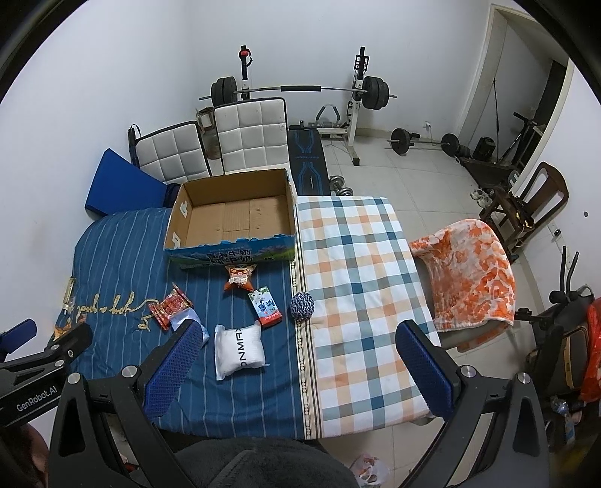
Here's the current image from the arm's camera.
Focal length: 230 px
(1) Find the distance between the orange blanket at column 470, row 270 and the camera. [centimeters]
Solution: approximately 58 centimeters
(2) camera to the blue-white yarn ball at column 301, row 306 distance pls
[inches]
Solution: approximately 20 inches
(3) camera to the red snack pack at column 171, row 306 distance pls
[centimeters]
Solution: approximately 51 centimeters
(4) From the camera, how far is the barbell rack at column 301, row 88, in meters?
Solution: approximately 1.53 meters
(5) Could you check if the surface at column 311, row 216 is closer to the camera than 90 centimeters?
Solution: yes
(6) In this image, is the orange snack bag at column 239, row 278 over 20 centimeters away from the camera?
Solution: yes
